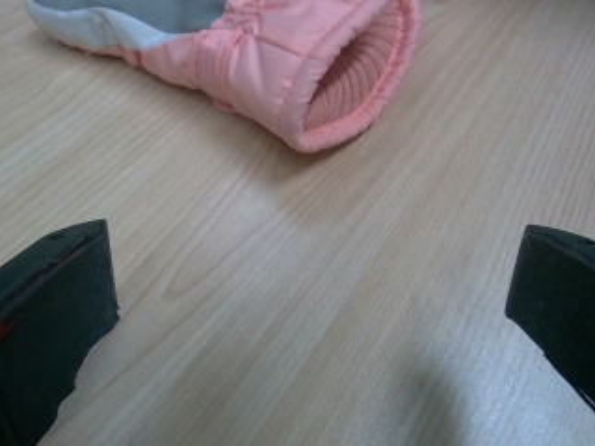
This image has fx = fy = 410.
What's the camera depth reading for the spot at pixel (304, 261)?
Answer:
5.3 inches.
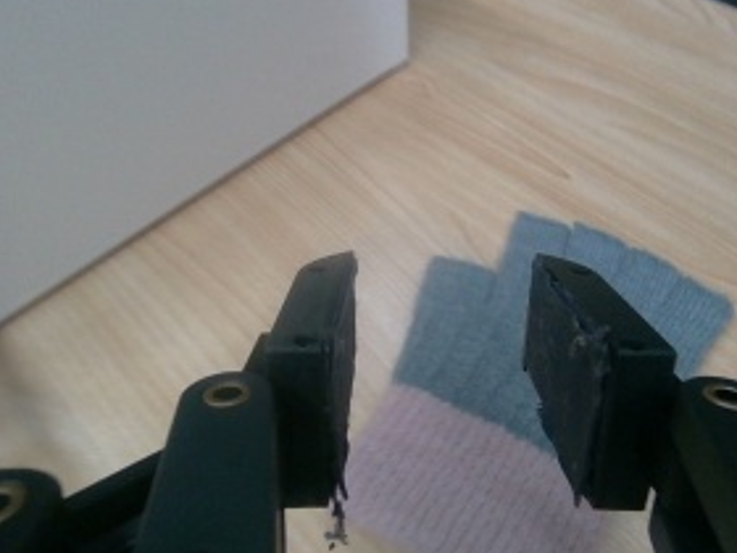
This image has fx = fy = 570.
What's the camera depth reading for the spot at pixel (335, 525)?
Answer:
7.6 inches.
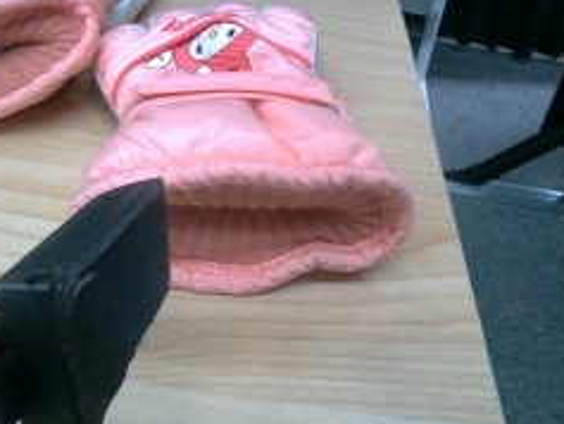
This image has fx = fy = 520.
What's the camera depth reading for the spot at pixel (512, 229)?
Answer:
47.3 inches.
